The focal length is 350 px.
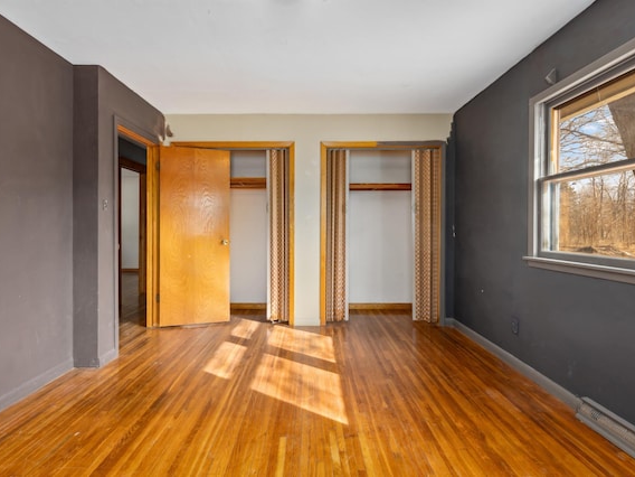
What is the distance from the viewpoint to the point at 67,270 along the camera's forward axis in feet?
8.94

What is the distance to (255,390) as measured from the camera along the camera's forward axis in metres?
2.46

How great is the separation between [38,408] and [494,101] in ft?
14.0

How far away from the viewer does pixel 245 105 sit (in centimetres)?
382

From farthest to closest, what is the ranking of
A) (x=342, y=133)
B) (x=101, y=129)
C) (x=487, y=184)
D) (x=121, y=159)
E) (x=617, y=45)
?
(x=121, y=159)
(x=342, y=133)
(x=487, y=184)
(x=101, y=129)
(x=617, y=45)

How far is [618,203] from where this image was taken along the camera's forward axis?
208 cm

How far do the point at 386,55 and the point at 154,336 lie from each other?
136 inches

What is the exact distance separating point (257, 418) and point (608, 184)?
2.53 m

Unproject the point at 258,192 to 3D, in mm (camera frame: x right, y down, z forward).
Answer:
(-824, -647, 4840)

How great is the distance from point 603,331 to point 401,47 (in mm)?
2273

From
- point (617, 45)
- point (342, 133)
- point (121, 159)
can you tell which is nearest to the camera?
point (617, 45)

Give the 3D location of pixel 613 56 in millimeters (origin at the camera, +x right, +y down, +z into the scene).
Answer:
(1644, -1013, 2006)

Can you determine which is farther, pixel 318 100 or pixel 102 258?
pixel 318 100

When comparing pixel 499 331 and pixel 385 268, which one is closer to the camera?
pixel 499 331

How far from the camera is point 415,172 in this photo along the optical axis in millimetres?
4406

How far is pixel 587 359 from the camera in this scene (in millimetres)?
2186

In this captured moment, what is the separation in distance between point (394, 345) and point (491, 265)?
119 cm

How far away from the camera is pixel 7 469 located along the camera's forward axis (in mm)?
1603

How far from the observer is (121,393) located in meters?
2.37

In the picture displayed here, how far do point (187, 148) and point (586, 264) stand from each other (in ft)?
12.7

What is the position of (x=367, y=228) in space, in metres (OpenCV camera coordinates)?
(0.68, -0.13, 4.85)

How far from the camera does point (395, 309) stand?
4.88m

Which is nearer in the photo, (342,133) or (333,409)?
(333,409)
